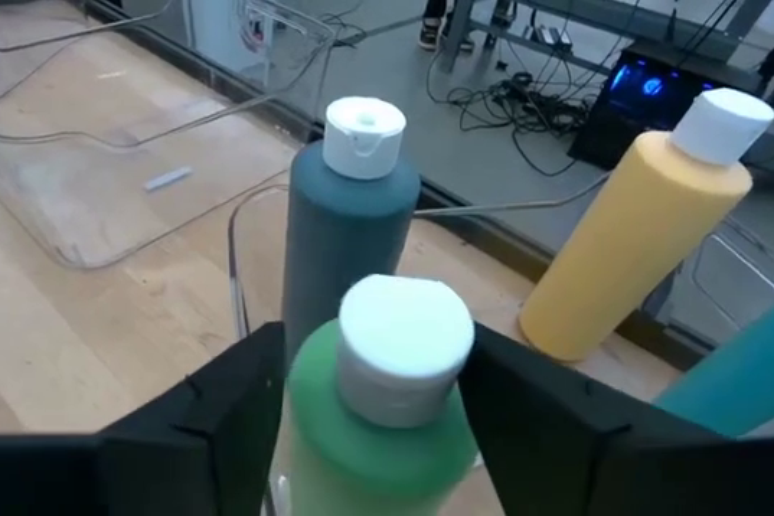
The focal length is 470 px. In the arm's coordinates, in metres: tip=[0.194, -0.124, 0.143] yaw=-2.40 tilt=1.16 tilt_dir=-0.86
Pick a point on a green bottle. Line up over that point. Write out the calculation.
Green bottle: at (397, 408)
Going straight down, the gripper lands at: (369, 338)
Error right in the image ~ 0.003 m
Error up in the image ~ -0.022 m
Image right, in the arm's axes = (cos(yaw), sin(yaw)) = (cos(-2.40), sin(-2.40)) = (-0.737, -0.675)
Image up, in the arm's axes = (-sin(yaw), cos(yaw)) = (0.675, -0.737)
Move = error right * image right + error up * image up = 0.003 * (-0.737, -0.675) + (-0.022) * (0.675, -0.737) = (-0.017, 0.014) m
Target = tip + move = (0.194, -0.124) + (-0.017, 0.014) = (0.177, -0.110) m
Distance to move = sqrt((-0.017)**2 + 0.014**2) = 0.022 m
Already lined up (within 0.02 m)? 0.022 >= 0.02, so no
